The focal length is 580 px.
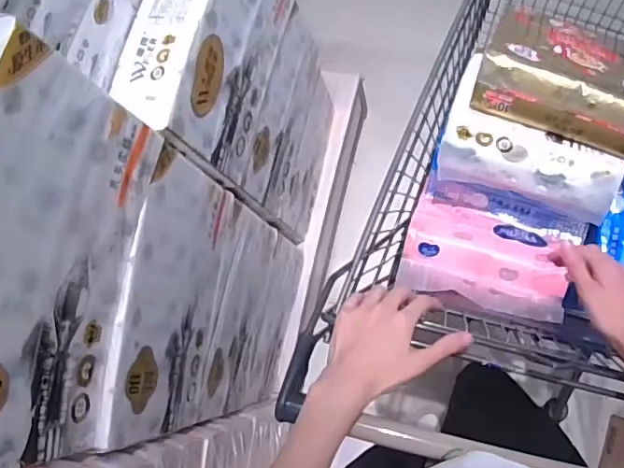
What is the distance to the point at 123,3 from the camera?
0.61 m

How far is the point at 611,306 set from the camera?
50.2 cm

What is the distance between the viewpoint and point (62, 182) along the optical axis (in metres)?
0.45

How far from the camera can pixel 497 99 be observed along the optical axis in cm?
72.9

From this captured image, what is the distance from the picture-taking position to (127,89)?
63.0 centimetres

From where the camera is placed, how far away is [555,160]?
736 millimetres

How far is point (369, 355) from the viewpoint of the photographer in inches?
20.69

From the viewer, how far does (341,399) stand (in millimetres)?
497
